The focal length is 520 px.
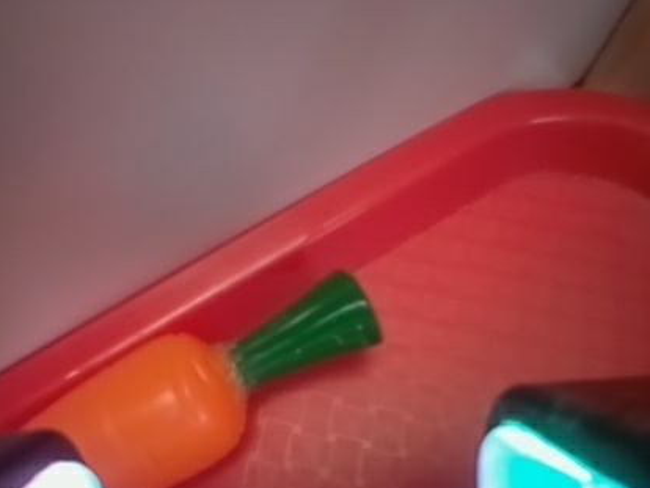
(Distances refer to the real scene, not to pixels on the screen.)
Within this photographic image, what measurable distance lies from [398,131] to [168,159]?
0.063 metres

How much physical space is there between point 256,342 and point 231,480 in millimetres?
35

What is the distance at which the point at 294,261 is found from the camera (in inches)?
5.10

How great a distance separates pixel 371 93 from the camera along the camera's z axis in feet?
0.393

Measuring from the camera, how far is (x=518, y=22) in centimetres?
13.1

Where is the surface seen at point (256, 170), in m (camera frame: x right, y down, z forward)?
(-0.015, -0.017, 0.117)

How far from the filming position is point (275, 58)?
3.83 inches

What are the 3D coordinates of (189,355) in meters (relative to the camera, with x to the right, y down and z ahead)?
(-0.028, 0.023, 0.106)

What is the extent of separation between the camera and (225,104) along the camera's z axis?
98 millimetres

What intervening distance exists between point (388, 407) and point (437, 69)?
82mm

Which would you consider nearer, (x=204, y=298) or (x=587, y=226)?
(x=204, y=298)

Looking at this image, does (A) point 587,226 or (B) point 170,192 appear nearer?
(B) point 170,192

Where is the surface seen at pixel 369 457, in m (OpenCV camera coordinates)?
(0.011, 0.050, 0.119)

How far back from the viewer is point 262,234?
0.427 feet

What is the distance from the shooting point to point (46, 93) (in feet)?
0.251

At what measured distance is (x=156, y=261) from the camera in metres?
0.121

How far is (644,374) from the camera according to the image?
0.130 meters

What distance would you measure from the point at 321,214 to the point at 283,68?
0.140ft

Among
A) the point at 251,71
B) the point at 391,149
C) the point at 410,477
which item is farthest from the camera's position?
the point at 391,149

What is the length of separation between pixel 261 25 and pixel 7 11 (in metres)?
0.040

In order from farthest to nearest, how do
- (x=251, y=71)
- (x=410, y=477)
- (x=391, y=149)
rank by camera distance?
(x=391, y=149)
(x=410, y=477)
(x=251, y=71)

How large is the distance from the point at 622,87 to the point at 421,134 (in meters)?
0.071

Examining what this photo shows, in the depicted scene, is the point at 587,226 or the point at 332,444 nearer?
the point at 332,444
